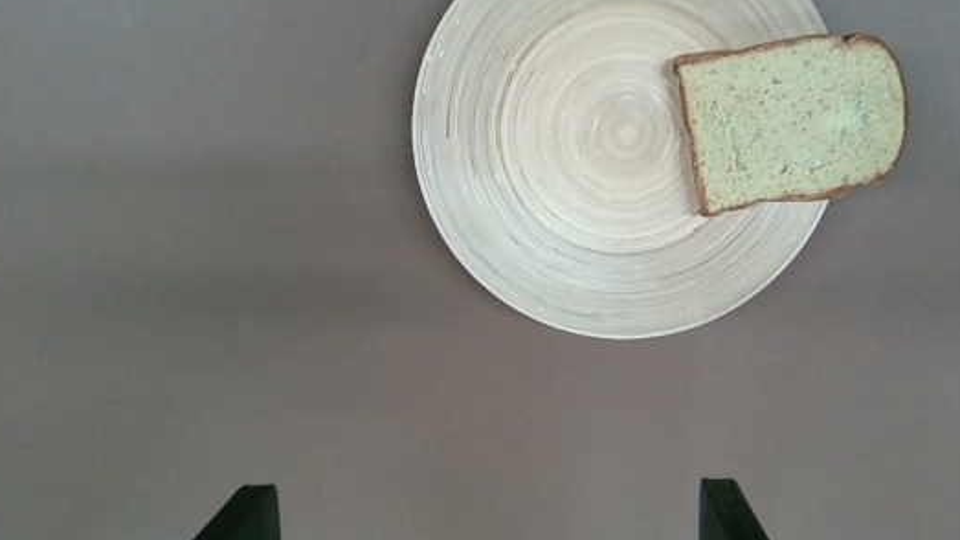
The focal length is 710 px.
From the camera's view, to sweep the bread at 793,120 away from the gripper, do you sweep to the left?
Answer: no
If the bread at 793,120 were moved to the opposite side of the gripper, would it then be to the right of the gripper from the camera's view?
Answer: no
